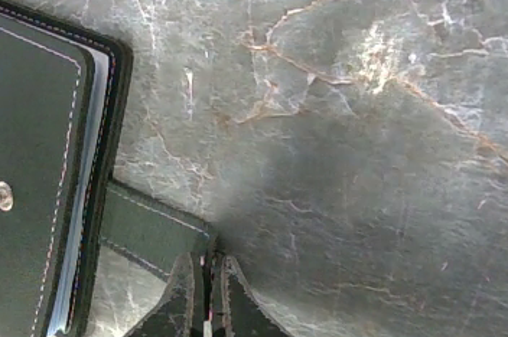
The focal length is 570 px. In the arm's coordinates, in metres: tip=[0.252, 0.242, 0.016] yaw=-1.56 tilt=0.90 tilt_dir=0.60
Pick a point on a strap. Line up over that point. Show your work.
Strap: at (150, 232)
Going straight down, the gripper lands at: (222, 263)
Error right in the image ≈ -0.024 m
Error up in the image ≈ 0.006 m
Image right, in the arm's axes = (cos(yaw), sin(yaw)) = (cos(-1.56), sin(-1.56)) = (0.011, -1.000)
Image up, in the arm's axes = (-sin(yaw), cos(yaw)) = (1.000, 0.011)
Move = error right × image right + error up × image up = -0.024 × (0.011, -1.000) + 0.006 × (1.000, 0.011) = (0.006, 0.024) m
Goal = tip + move = (0.252, 0.242) + (0.006, 0.024) = (0.258, 0.266) m
Distance to move = √(0.006² + 0.024²) = 0.025 m
Lined up before moving (within 0.02 m)? 0.025 ≥ 0.02, so no
